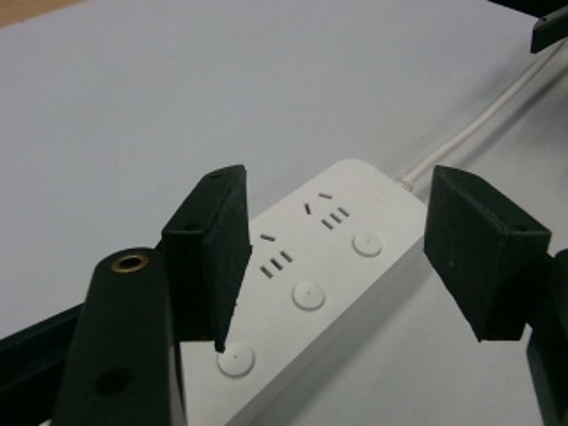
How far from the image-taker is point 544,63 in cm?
32.9

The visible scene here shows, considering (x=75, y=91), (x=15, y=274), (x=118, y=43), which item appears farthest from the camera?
(x=118, y=43)

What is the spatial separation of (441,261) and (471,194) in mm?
21

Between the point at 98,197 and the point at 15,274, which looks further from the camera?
the point at 98,197

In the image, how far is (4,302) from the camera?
8.30 inches

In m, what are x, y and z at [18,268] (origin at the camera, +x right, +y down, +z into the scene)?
(-0.146, 0.031, 0.223)

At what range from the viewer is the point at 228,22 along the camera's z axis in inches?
15.96

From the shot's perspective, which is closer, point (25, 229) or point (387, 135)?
point (25, 229)

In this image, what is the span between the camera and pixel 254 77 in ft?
1.129

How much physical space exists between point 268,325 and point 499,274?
114 mm

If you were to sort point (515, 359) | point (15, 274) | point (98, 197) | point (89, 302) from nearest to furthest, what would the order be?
point (89, 302) < point (515, 359) < point (15, 274) < point (98, 197)

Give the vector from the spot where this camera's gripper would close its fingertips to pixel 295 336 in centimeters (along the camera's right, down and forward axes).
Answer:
(-0.8, 5.8, 6.1)

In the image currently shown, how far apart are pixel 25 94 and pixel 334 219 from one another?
0.909 ft

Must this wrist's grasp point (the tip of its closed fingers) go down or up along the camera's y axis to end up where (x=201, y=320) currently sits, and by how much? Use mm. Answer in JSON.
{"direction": "down", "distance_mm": 27}

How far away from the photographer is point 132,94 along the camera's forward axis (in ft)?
1.064

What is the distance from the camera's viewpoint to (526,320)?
0.255 ft

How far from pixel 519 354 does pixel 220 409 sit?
15.3cm

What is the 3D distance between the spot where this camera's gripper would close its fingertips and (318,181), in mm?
117

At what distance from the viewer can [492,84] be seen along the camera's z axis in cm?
34.6

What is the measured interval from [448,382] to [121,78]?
33.3 centimetres

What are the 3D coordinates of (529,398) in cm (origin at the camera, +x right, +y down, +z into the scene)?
(12.0, 9.1, 17.8)

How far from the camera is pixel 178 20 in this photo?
0.404 metres

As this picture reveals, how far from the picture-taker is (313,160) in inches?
10.97

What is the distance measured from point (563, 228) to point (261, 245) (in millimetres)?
204

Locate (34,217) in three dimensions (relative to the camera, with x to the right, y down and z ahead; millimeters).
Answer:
(-151, 3, 245)

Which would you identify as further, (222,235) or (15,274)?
(15,274)

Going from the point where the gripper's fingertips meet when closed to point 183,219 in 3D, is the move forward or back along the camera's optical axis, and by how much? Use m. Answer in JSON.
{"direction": "back", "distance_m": 0.025}
